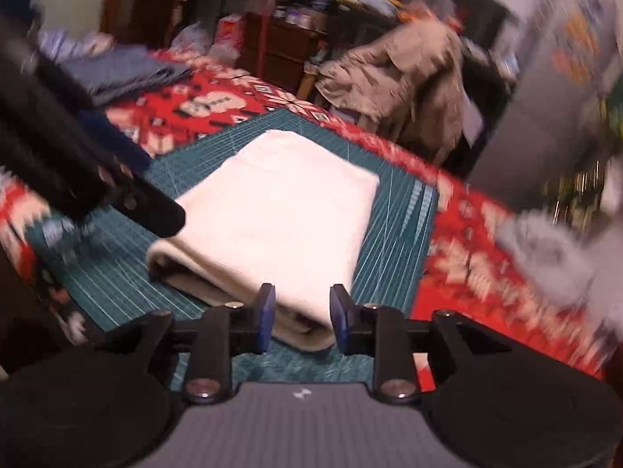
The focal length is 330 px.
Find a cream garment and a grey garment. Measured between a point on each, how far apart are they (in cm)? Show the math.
Cream garment: pixel (282, 213), depth: about 25.4 cm
Grey garment: pixel (124, 70), depth: about 43.6 cm
Gap across the image: about 34.5 cm
Depth gap = 43.6 - 25.4 = 18.2 cm
Straight-line distance = sqrt(gap across the image^2 + depth gap^2) = sqrt(34.5^2 + 18.2^2) = 39.0 cm
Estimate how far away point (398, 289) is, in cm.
29.8
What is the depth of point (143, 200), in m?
0.155
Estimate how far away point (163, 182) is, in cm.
31.2
